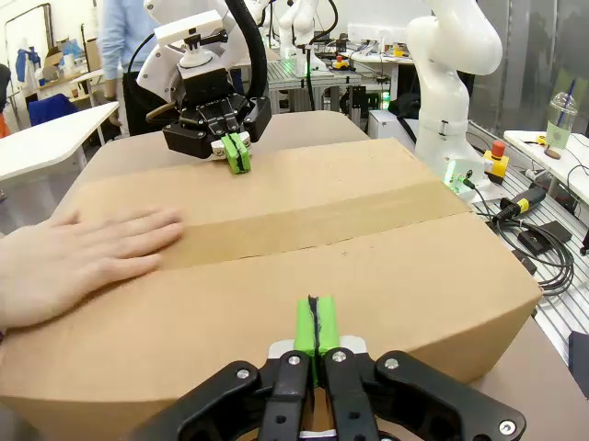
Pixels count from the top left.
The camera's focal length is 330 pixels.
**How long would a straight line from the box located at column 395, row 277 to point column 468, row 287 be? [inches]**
2 inches.

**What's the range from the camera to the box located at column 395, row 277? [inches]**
8 inches.

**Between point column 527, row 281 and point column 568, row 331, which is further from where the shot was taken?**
Point column 568, row 331.

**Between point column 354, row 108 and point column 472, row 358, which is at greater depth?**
Point column 354, row 108.

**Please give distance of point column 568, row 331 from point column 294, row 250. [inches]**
20 inches.

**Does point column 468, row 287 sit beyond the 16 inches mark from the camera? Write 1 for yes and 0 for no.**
0

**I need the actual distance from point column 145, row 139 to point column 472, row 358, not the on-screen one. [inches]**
30 inches.

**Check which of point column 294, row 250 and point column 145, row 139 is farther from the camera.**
Point column 145, row 139.

